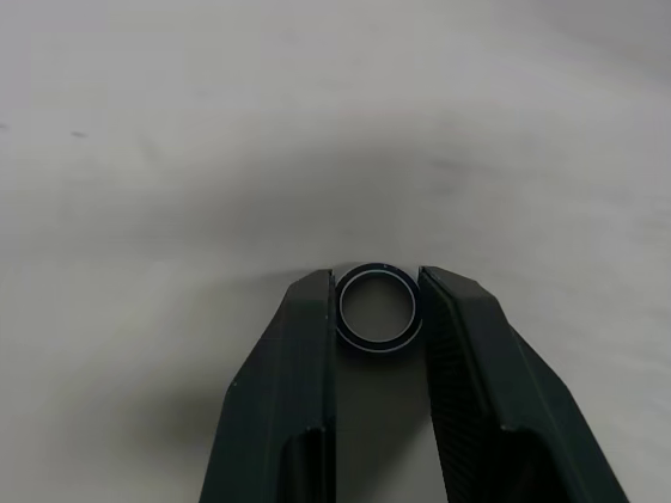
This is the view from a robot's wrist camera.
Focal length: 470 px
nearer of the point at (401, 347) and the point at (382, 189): The point at (401, 347).
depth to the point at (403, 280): 4.0 in.
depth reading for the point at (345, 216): 4.4 in.
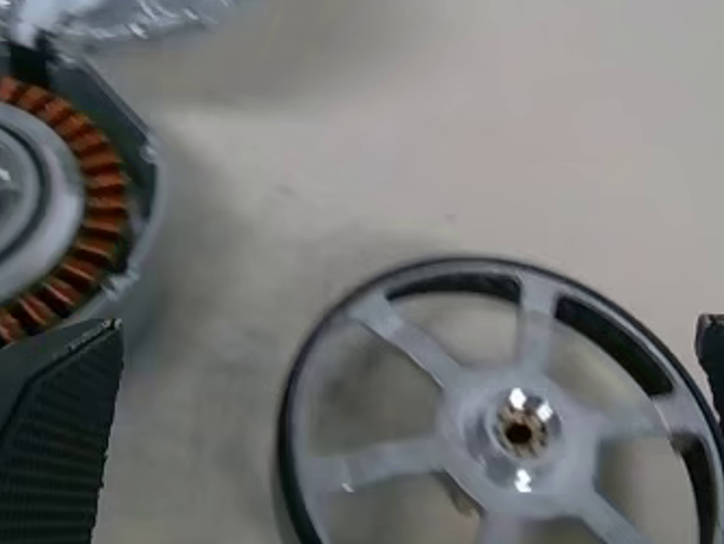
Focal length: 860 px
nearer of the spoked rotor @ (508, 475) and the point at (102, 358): The point at (102, 358).
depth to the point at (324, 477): 5.7 in.
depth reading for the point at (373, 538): 6.5 in.
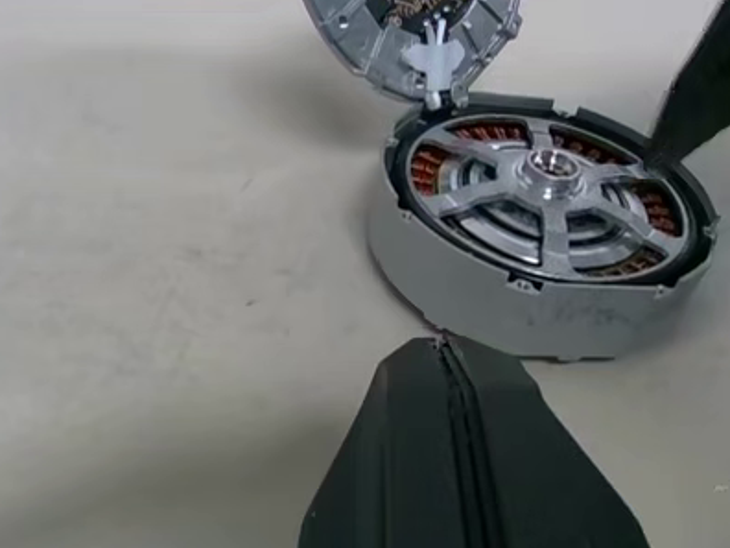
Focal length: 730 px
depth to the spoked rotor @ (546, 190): 7.8 in.
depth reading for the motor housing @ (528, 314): 6.9 in.
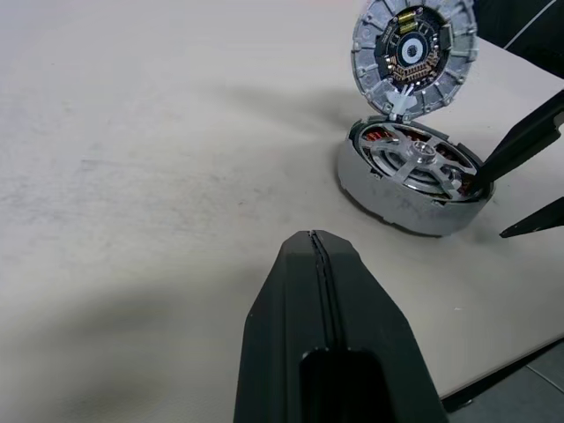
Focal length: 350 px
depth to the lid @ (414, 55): 8.6 in.
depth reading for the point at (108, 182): 6.6 in.
